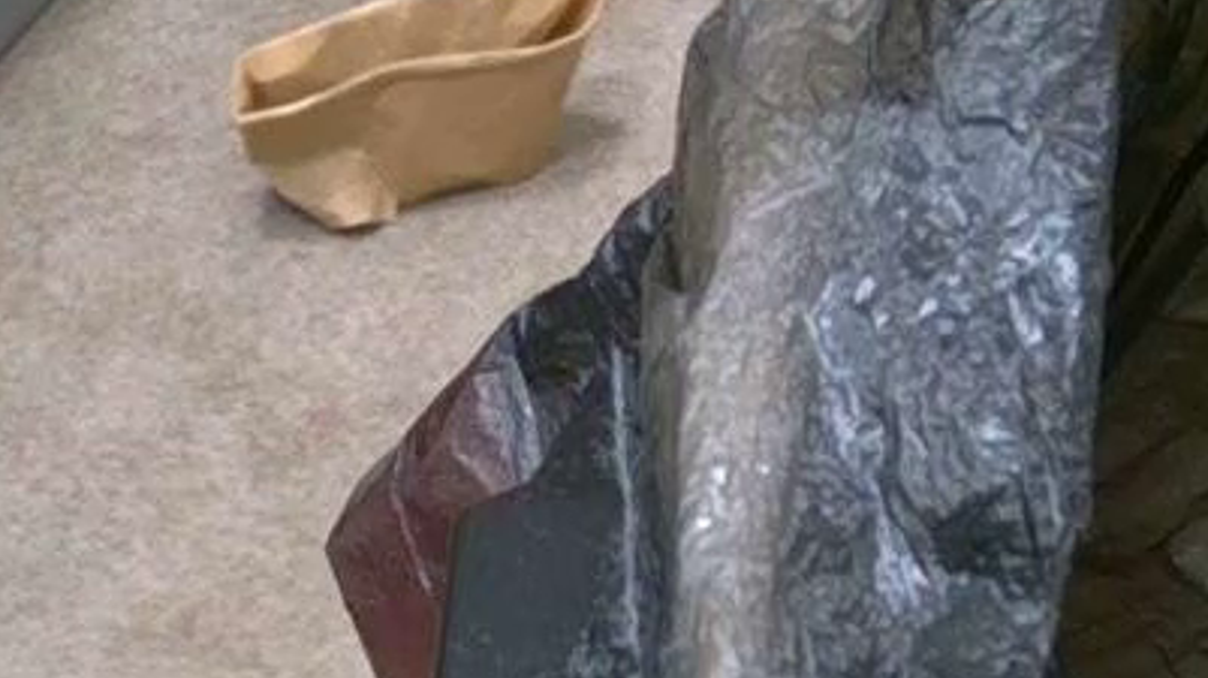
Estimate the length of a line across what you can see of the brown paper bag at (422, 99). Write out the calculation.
True span ≈ 17.4 cm
Edges: (244, 156), (589, 46)
Apparent span = √((589 - 244)² + (156 - 46)²) = 362 px
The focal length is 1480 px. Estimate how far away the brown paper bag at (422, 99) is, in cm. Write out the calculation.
Distance from the camera = focal length · true span / apparent span = 1480 · 17.4 / 362 = 71.1 cm
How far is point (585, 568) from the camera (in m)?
0.132
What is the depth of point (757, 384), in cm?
13.1
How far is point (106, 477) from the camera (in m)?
0.619
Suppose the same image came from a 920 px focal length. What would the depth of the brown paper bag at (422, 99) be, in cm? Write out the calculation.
Distance from the camera = focal length · true span / apparent span = 920 · 17.4 / 362 = 44.2 cm
